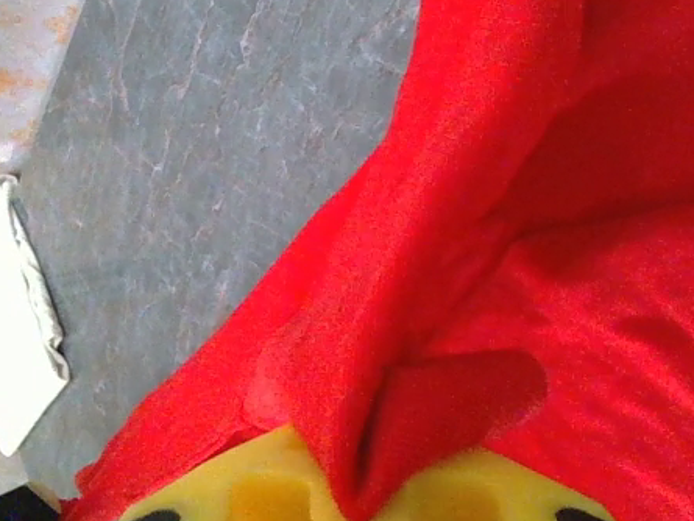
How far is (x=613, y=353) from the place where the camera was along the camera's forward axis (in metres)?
0.20

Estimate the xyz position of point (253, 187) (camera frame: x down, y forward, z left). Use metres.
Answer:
(-0.039, 0.328, 0.050)

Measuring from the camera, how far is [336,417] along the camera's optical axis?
81mm

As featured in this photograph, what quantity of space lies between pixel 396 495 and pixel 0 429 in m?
0.78

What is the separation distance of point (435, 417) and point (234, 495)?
2.8 centimetres

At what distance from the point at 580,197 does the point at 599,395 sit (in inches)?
2.64

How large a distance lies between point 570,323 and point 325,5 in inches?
6.77

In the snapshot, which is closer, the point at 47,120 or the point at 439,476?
the point at 439,476

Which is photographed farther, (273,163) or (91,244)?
(91,244)

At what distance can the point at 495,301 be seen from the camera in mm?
223

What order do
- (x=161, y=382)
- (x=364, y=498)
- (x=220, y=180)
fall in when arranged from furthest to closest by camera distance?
(x=161, y=382) > (x=220, y=180) > (x=364, y=498)

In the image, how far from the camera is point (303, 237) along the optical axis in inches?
12.02

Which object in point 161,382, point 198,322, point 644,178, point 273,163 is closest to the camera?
point 644,178

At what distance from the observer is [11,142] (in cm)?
58.4

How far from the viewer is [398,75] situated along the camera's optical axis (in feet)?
0.81

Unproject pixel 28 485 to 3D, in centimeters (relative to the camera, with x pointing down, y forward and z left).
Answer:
(16.1, 45.6, 22.9)

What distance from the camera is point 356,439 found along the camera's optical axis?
8.1 cm

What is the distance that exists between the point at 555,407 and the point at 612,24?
13.1cm

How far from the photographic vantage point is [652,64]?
0.576ft

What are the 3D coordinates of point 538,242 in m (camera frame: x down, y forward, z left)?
(-0.006, 0.206, -0.066)

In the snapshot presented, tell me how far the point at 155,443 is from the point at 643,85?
0.37 metres

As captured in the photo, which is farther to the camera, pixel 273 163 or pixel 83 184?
pixel 83 184

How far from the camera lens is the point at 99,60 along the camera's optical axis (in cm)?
42.6
